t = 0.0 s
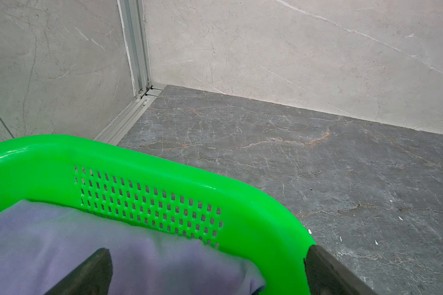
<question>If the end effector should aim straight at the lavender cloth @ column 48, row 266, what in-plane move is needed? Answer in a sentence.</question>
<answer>10.4 cm left and 3.4 cm down should do it.</answer>
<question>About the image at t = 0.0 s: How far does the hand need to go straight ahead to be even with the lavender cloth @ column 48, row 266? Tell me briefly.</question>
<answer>2.4 cm or so.</answer>
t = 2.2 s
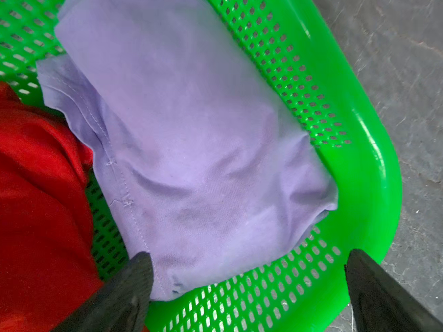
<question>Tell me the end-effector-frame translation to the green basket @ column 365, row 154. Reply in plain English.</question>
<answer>7.9 cm right, 0.9 cm up and 7.1 cm forward from the fingertips.</answer>
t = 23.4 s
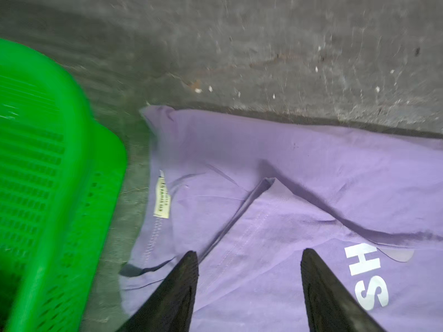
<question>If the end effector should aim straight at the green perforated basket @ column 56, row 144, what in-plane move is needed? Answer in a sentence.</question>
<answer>I'd say 20.5 cm left and 1.2 cm up.</answer>
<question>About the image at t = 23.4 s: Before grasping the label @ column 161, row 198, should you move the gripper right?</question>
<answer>nope</answer>
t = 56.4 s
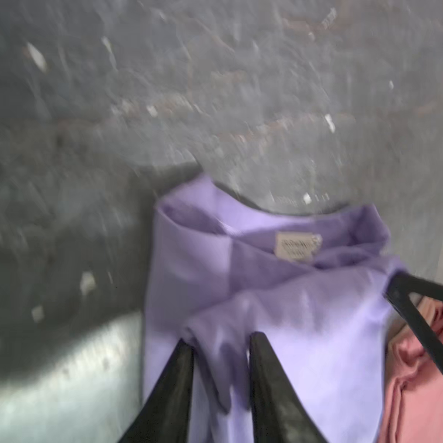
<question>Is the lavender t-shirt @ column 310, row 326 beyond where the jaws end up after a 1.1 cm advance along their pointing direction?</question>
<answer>yep</answer>
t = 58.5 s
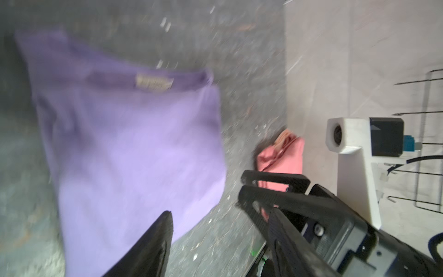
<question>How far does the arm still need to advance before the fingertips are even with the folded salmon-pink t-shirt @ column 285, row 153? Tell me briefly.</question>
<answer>About 30.2 cm.</answer>
